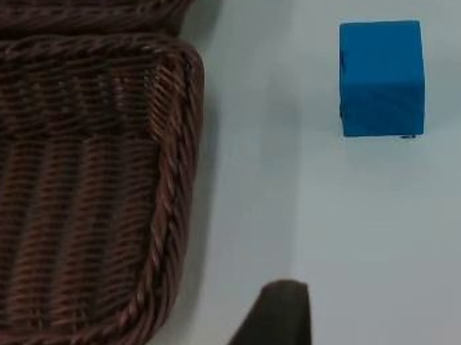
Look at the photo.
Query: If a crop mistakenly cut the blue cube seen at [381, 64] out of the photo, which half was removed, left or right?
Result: Right.
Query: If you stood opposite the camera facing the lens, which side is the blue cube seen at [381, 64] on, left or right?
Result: Left.
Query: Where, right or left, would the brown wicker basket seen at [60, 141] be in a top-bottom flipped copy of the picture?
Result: Left.
